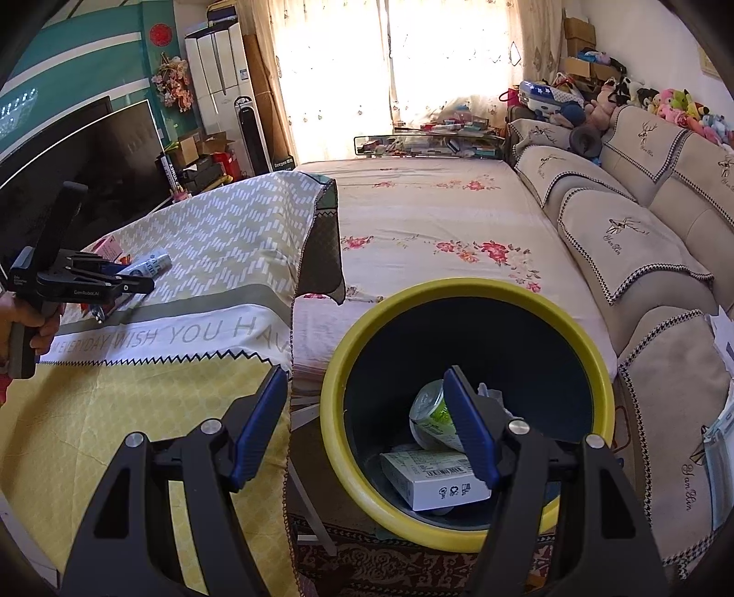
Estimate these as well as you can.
Looking at this photo, what's the depth of the floral-covered bed at (436, 221)?
Answer: 126.9 cm
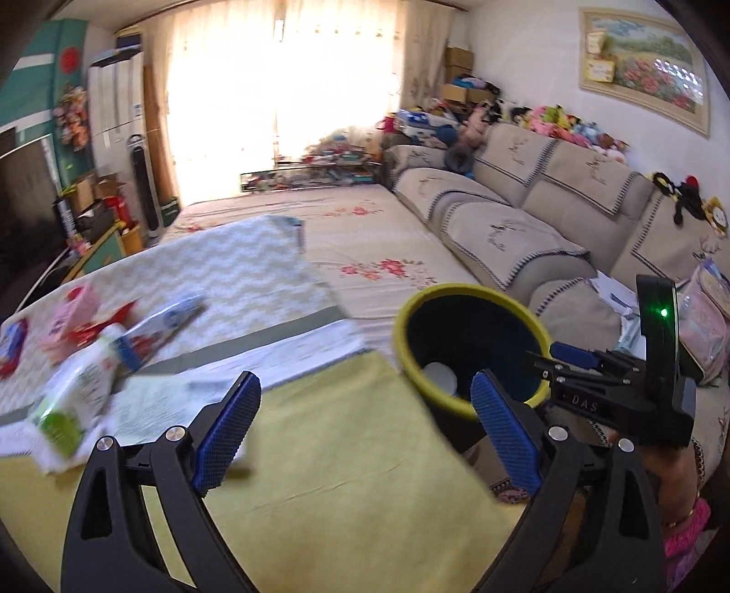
Looking at this photo, what's the depth of the white cup at (440, 377)?
Answer: 47.4 cm
